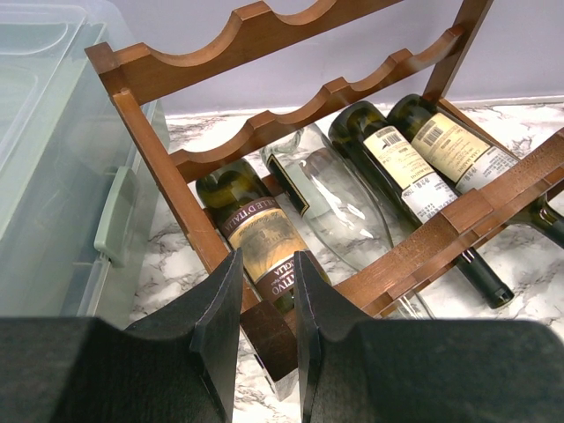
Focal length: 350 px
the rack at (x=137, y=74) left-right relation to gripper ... left
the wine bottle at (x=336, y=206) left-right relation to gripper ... right
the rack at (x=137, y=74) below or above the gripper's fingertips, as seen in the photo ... above
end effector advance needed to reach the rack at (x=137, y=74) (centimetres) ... 14.0
